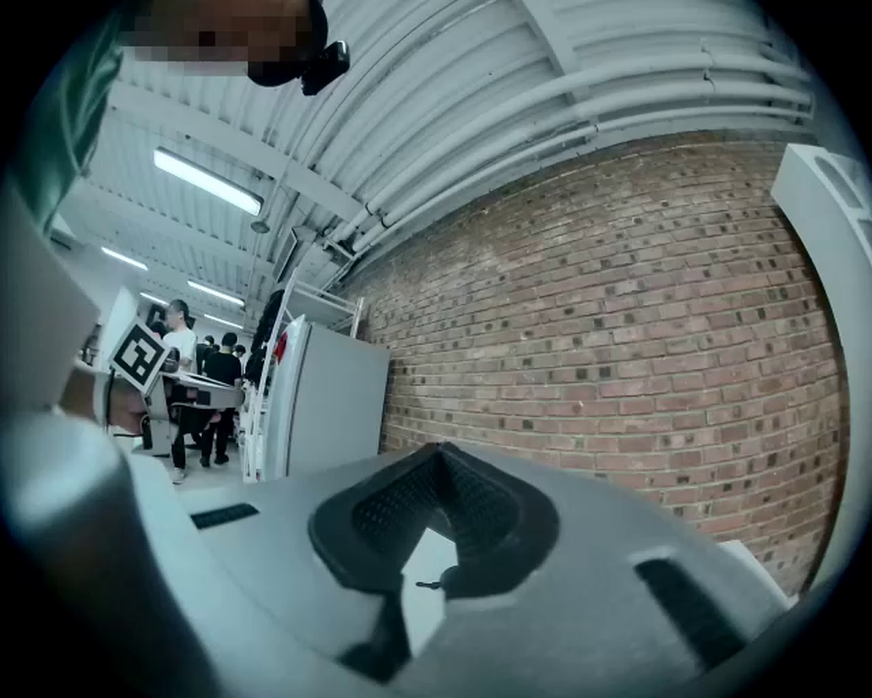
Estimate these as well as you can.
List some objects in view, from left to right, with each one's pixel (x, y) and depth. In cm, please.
- white metal shelf rack: [300, 299]; 144.5 cm
- white refrigerator: [323, 402]; 88.4 cm

